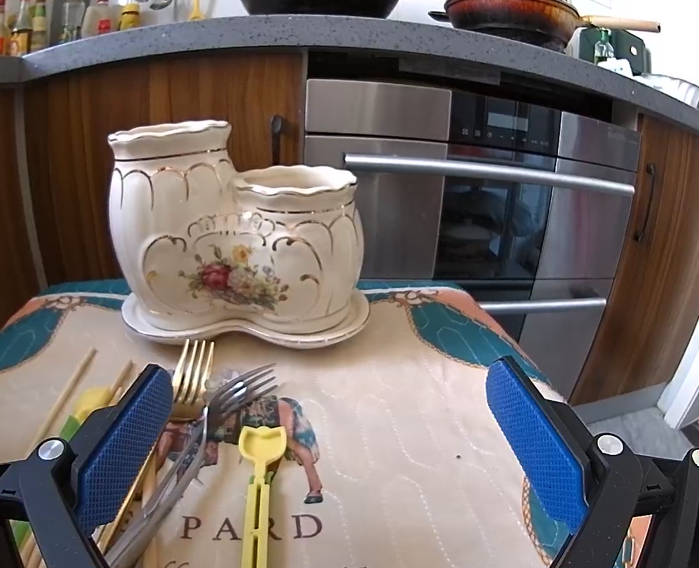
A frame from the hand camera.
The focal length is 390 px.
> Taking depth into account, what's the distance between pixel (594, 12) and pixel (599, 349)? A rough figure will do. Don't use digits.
One hundred nine centimetres
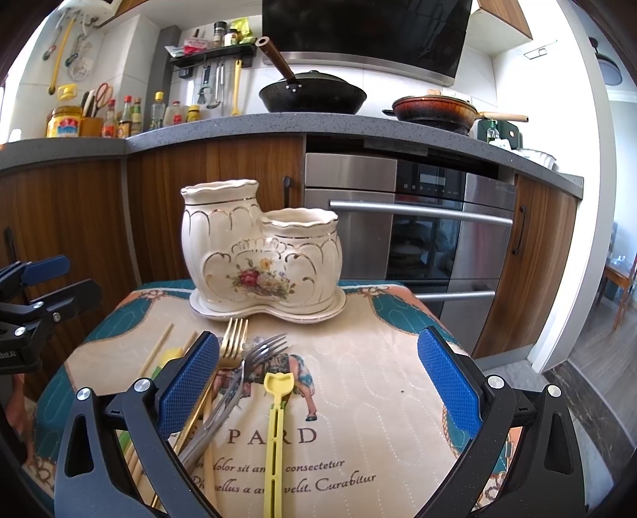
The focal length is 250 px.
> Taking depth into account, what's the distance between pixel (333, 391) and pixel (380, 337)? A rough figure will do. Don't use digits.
Nine centimetres
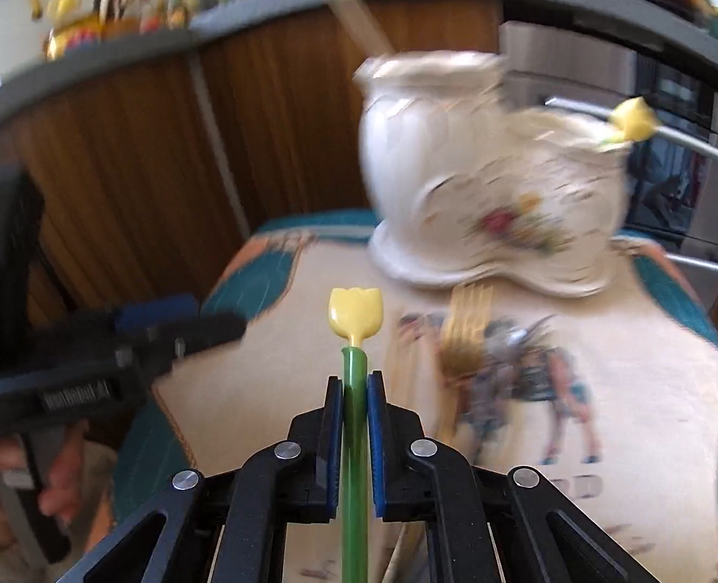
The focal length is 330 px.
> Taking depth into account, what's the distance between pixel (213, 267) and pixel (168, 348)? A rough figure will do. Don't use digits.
Forty-eight centimetres
